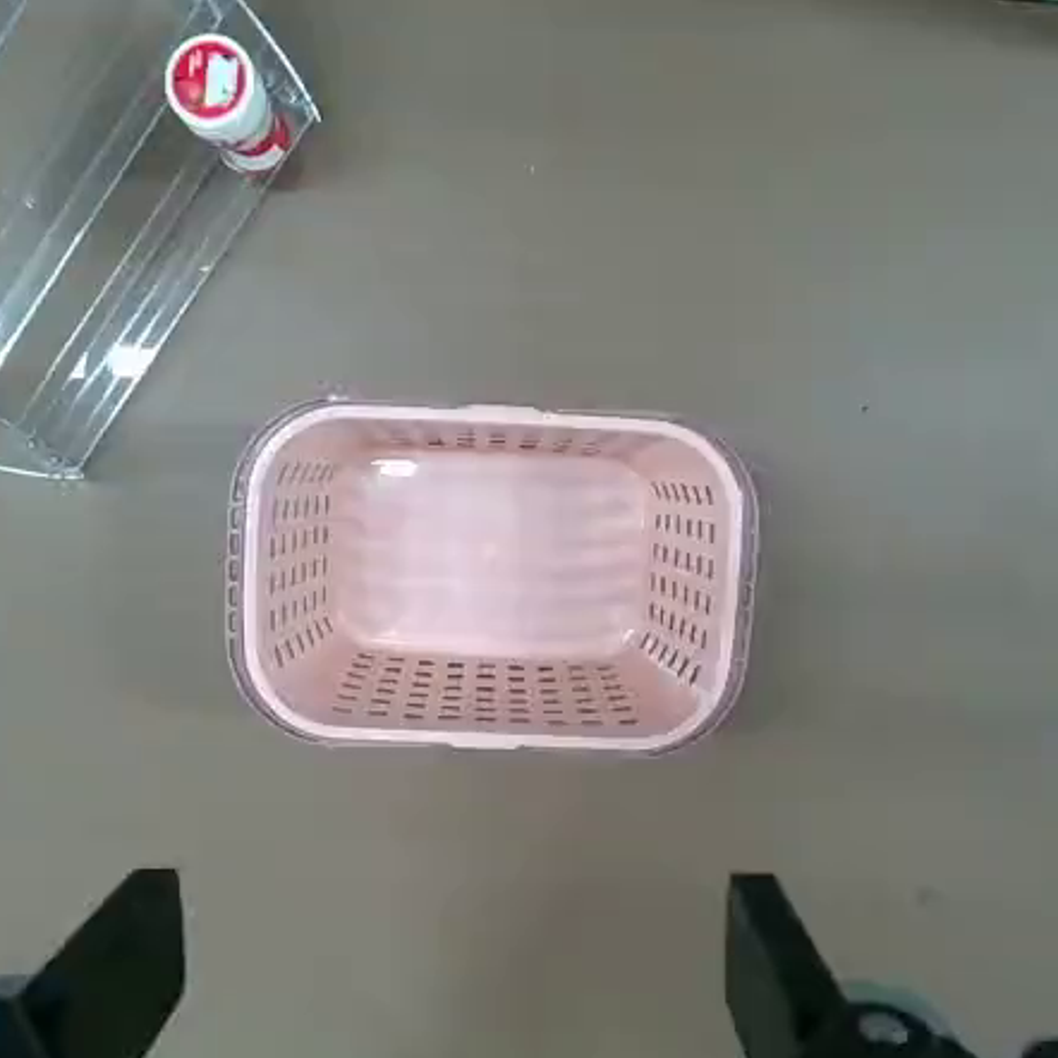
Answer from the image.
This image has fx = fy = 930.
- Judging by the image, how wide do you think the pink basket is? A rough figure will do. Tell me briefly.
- Roughly 20 centimeters.
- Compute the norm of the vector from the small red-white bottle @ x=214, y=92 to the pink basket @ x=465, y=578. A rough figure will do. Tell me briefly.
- Straight line: 36 centimeters.
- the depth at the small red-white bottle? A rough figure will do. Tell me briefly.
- Roughly 55 centimeters from the viewpoint.
